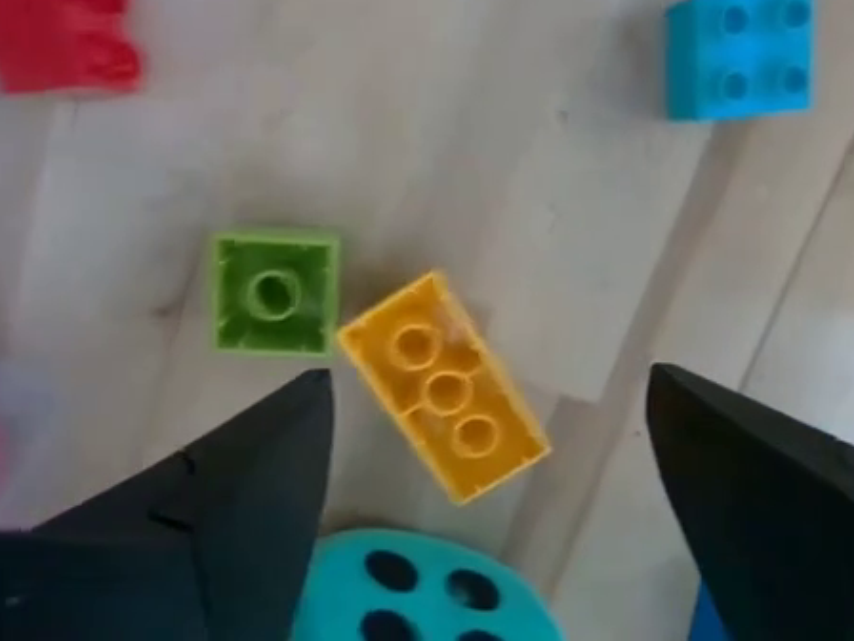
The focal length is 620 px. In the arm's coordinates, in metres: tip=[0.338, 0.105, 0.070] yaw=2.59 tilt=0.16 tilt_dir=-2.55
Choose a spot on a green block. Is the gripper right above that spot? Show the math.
Green block: at (275, 290)
Spot straight below the gripper: (470, 323)
Error right in the picture ≈ -0.051 m
Error up in the picture ≈ 0.009 m
Picture right, in the arm's axes = (cos(yaw), sin(yaw)) = (cos(2.59), sin(2.59)) = (-0.852, 0.524)
Picture up, in the arm's axes = (-sin(yaw), cos(yaw)) = (-0.524, -0.852)
Move = error right × picture right + error up × picture up = -0.051 × (-0.852, 0.524) + 0.009 × (-0.524, -0.852) = (0.039, -0.034) m
New position = tip + move = (0.338, 0.105) + (0.039, -0.034) = (0.377, 0.071) m
Length of the move = √(0.039² + (-0.034)²) = 0.052 m
Lined up (within 0.02 m)? 0.052 ≥ 0.02, so no
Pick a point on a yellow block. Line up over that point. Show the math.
Yellow block: at (447, 411)
Spot straight below the gripper: (470, 323)
Error right in the picture ≈ -0.006 m
Error up in the picture ≈ -0.025 m
Picture right, in the arm's axes = (cos(yaw), sin(yaw)) = (cos(2.59), sin(2.59)) = (-0.852, 0.524)
Picture up, in the arm's axes = (-sin(yaw), cos(yaw)) = (-0.524, -0.852)
Move = error right × picture right + error up × picture up = -0.006 × (-0.852, 0.524) + (-0.025) × (-0.524, -0.852) = (0.018, 0.018) m
New position = tip + move = (0.338, 0.105) + (0.018, 0.018) = (0.356, 0.123) m
Length of the move = √(0.018² + 0.018²) = 0.025 m
Lined up already (within 0.02 m)? 0.025 ≥ 0.02, so no
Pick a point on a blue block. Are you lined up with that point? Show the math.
Blue block: at (736, 50)
Spot straight below the gripper: (470, 323)
Error right in the picture ≈ 0.067 m
Error up in the picture ≈ 0.070 m
Picture right, in the arm's axes = (cos(yaw), sin(yaw)) = (cos(2.59), sin(2.59)) = (-0.852, 0.524)
Picture up, in the arm's axes = (-sin(yaw), cos(yaw)) = (-0.524, -0.852)
Move = error right × picture right + error up × picture up = 0.067 × (-0.852, 0.524) + 0.070 × (-0.524, -0.852) = (-0.094, -0.025) m
New position = tip + move = (0.338, 0.105) + (-0.094, -0.025) = (0.244, 0.080) m
Length of the move = √((-0.094)² + (-0.025)²) = 0.097 m
Lined up (within 0.02 m)? 0.097 ≥ 0.02, so no
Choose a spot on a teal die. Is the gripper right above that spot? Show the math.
Teal die: at (408, 596)
Spot straight below the gripper: (470, 323)
Error right in the picture ≈ -0.017 m
Error up in the picture ≈ -0.074 m
Picture right, in the arm's axes = (cos(yaw), sin(yaw)) = (cos(2.59), sin(2.59)) = (-0.852, 0.524)
Picture up, in the arm's axes = (-sin(yaw), cos(yaw)) = (-0.524, -0.852)
Move = error right × picture right + error up × picture up = -0.017 × (-0.852, 0.524) + (-0.074) × (-0.524, -0.852) = (0.053, 0.054) m
New position = tip + move = (0.338, 0.105) + (0.053, 0.054) = (0.391, 0.159) m
Length of the move = √(0.053² + 0.054²) = 0.076 m
Lined up (within 0.02 m)? 0.076 ≥ 0.02, so no
